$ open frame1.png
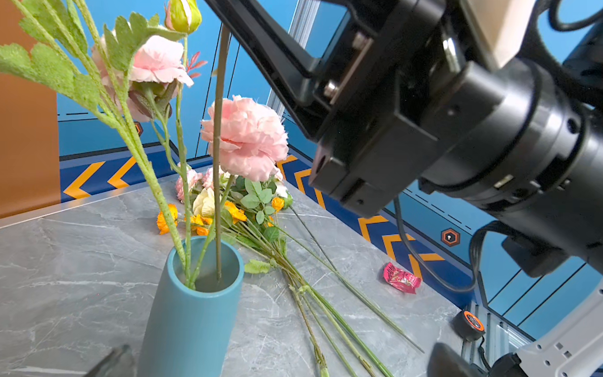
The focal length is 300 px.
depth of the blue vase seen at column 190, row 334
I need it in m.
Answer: 0.264
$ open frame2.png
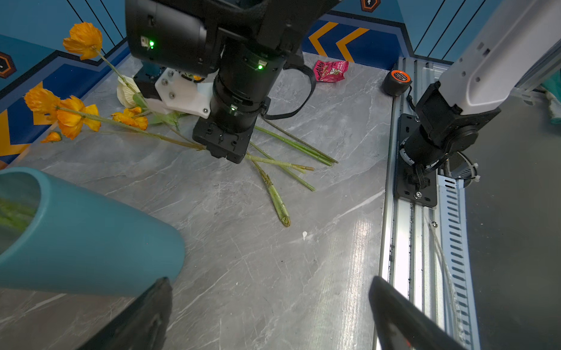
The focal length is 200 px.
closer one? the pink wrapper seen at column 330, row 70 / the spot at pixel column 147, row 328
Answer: spot at pixel column 147, row 328
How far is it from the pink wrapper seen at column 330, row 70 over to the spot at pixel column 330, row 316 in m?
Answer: 0.486
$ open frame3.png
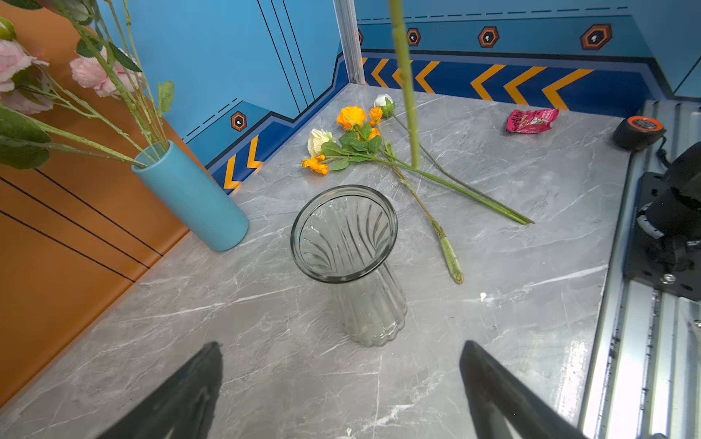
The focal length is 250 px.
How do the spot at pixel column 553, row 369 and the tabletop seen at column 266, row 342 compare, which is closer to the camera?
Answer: spot at pixel column 553, row 369
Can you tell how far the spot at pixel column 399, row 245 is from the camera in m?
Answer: 0.440
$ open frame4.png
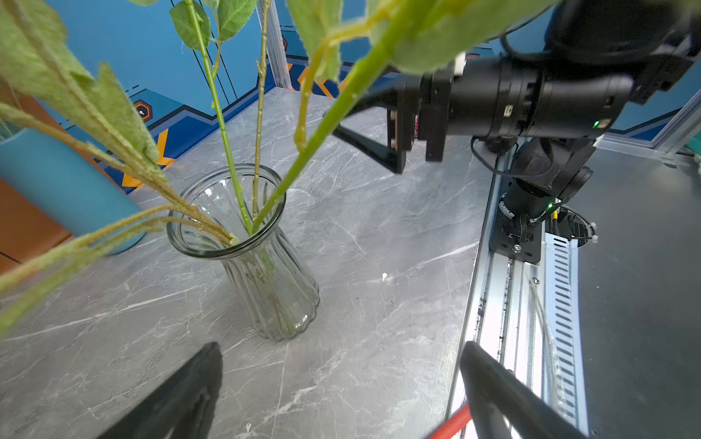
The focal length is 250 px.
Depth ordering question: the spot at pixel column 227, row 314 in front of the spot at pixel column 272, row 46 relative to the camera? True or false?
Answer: True
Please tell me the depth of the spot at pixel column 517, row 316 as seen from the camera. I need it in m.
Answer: 0.343
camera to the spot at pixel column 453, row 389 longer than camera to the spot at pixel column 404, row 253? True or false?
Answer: False
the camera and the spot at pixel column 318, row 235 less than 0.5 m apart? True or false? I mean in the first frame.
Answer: False
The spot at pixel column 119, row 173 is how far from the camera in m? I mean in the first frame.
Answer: 0.635
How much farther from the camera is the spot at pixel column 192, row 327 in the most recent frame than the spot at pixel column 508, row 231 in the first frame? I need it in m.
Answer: 0.196
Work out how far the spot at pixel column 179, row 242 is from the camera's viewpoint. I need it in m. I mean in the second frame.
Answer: 0.302
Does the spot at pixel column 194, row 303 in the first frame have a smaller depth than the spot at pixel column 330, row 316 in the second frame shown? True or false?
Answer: True
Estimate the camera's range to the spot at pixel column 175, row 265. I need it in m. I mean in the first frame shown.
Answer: 0.274
